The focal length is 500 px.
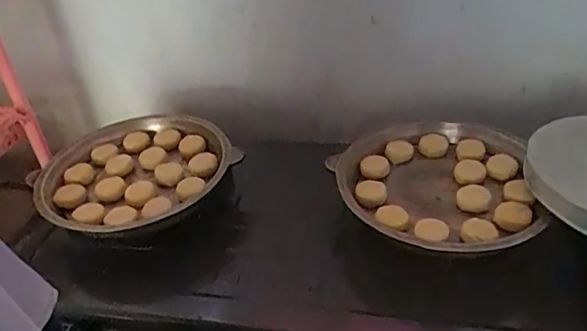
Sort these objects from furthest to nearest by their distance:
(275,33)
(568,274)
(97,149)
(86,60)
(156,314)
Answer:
(86,60), (275,33), (97,149), (156,314), (568,274)

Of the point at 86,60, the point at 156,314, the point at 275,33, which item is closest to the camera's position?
the point at 156,314

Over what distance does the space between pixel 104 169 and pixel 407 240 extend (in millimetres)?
448

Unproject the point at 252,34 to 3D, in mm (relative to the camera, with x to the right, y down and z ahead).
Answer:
(-79, -249, 959)

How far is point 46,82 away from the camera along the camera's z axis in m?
1.039

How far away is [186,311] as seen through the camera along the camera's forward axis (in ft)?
1.903

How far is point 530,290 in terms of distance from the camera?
56.3 cm

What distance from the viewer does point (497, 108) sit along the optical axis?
0.865 meters

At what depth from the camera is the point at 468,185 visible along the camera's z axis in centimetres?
60.4

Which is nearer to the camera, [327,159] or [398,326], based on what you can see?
[398,326]

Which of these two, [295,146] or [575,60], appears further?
[295,146]

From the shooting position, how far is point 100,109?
3.424ft

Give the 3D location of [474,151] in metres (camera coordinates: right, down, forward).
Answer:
(0.237, -0.018, 0.658)

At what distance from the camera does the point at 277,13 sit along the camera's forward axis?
33.14 inches

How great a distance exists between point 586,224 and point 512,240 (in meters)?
0.071

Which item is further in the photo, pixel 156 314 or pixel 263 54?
pixel 263 54

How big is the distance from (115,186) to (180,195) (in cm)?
9.6

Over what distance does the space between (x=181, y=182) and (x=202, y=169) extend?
0.118ft

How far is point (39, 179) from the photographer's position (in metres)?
0.691

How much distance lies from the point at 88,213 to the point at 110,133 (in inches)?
6.62

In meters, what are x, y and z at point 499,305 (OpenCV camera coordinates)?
(0.239, 0.162, 0.583)

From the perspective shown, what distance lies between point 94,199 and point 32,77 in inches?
19.68

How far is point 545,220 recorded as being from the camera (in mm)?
529
